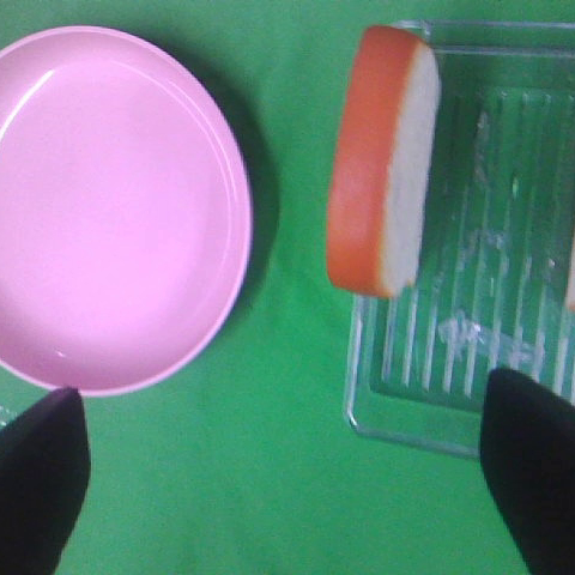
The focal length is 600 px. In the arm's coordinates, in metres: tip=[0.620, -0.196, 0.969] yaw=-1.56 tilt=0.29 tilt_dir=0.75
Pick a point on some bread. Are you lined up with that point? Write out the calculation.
Bread: at (377, 188)
Spot straight below the gripper: (344, 262)
Gap right in the picture ≈ 0.018 m
Gap up in the picture ≈ 0.045 m
Picture right, in the arm's axes = (cos(yaw), sin(yaw)) = (cos(-1.56), sin(-1.56)) = (0.011, -1.000)
Picture up, in the arm's axes = (-sin(yaw), cos(yaw)) = (1.000, 0.011)
Move = gap right × picture right + gap up × picture up = 0.018 × (0.011, -1.000) + 0.045 × (1.000, 0.011) = (0.045, -0.018) m
New position = tip + move = (0.620, -0.196) + (0.045, -0.018) = (0.665, -0.214) m
Distance to move = √(0.045² + (-0.018)²) = 0.048 m
Lined up (within 0.02 m)? 0.048 ≥ 0.02, so no
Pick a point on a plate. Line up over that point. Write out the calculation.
Plate: at (88, 210)
Spot straight below the gripper: (344, 262)
Gap right in the picture ≈ -0.159 m
Gap up in the picture ≈ 0.028 m
Picture right, in the arm's axes = (cos(yaw), sin(yaw)) = (cos(-1.56), sin(-1.56)) = (0.011, -1.000)
Picture up, in the arm's axes = (-sin(yaw), cos(yaw)) = (1.000, 0.011)
Move = gap right × picture right + gap up × picture up = -0.159 × (0.011, -1.000) + 0.028 × (1.000, 0.011) = (0.026, 0.159) m
New position = tip + move = (0.620, -0.196) + (0.026, 0.159) = (0.646, -0.037) m
Distance to move = √(0.026² + 0.159²) = 0.161 m
Already lined up (within 0.02 m)? 0.161 ≥ 0.02, so no
